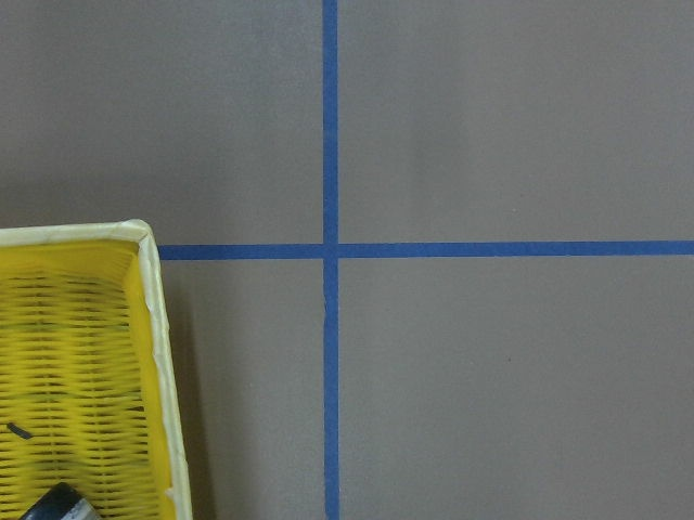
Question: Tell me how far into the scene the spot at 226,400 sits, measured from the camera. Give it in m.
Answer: About 0.340 metres

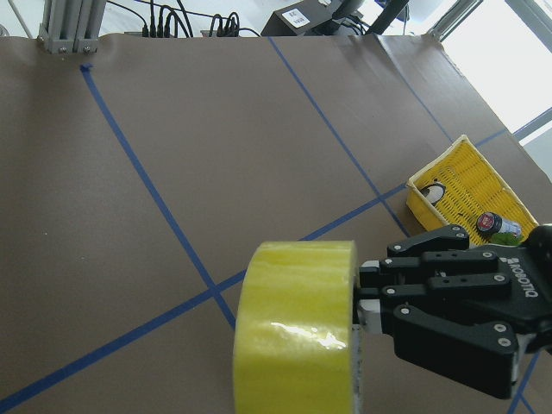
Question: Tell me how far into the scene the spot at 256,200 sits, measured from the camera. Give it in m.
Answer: About 0.585 metres

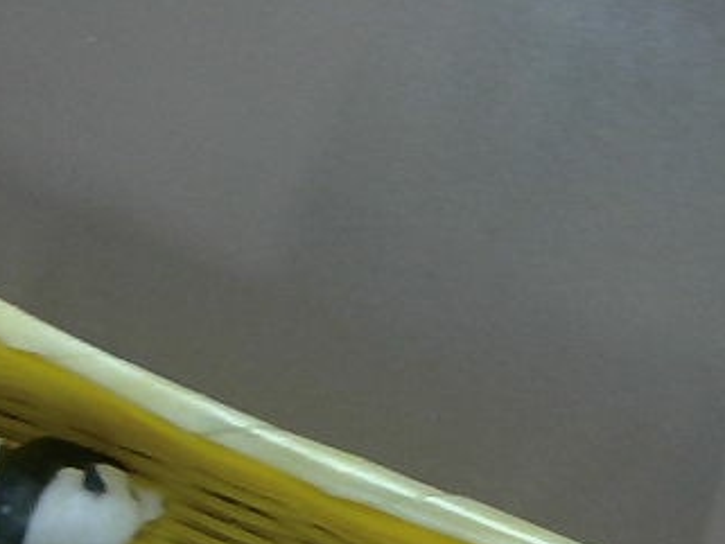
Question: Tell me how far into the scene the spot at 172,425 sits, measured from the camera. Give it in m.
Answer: About 0.255 metres

